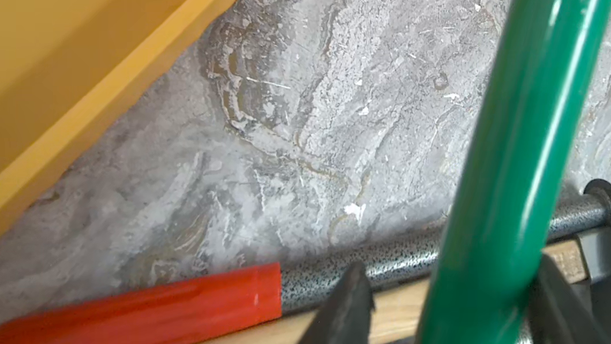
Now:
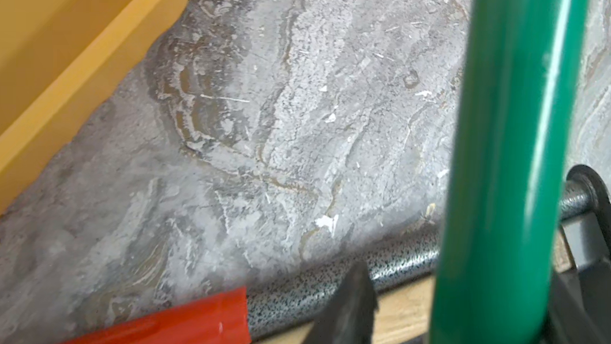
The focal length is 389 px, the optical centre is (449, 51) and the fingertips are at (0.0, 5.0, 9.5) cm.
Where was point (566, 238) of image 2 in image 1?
[582, 248]
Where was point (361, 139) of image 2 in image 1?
[391, 134]
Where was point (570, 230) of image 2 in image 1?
[586, 242]
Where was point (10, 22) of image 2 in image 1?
out of view
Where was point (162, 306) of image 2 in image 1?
[199, 273]
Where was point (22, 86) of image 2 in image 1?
[88, 54]
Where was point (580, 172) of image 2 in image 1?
[598, 186]
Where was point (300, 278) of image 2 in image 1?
[331, 260]
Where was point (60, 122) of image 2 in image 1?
[126, 95]
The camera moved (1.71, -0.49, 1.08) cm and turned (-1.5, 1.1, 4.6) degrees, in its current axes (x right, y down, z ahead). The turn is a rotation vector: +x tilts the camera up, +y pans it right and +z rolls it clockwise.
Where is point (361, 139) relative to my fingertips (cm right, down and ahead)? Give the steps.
Match in image 1: (391, 134)
Lens distortion: small
With the camera's turn undone = (391, 134) rotated by (1.5, -1.1, -4.6) degrees = (390, 128)
Shift in x = 390 - 361 = 29 px
Pixels from centre = 390 - 449 = -59 px
Depth = (focal length × move right - pixels from centre × move ahead) / shift = (389 × 1.71 - (-59) × 1.08) / 29 = (665.19 - (-63.72)) / 29 = 728.91 / 29 = 25.1 cm
Right of the camera ≈ -5.7 cm
Down from the camera ≈ 5.3 cm
Offset = (right, down, depth) - fingertips = (-5.7, 5.3, 25.1) - (0.0, 5.0, 9.5) = (-5.7, 0.3, 15.6) cm
Would closing now pinch that exact spot? no
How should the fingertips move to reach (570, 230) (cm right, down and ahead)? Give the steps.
Match in image 1: (586, 242)
Lens distortion: small
With the camera's turn undone = (586, 242) rotated by (1.5, -1.1, -4.6) degrees = (590, 217)
Shift in x = 590 - 570 = 20 px
Pixels from centre = 590 - 449 = 141 px
Depth = (focal length × move right - pixels from centre × move ahead) / shift = (389 × 1.71 - 141 × 1.08) / 20 = (665.19 - 152.28) / 20 = 512.91 / 20 = 25.6 cm
Right of the camera ≈ 8.0 cm
Down from the camera ≈ 11.0 cm
Offset = (right, down, depth) - fingertips = (8.0, 11.0, 25.6) - (0.0, 5.0, 9.5) = (8.0, 6.0, 16.1) cm
Would closing now pinch that exact spot? no
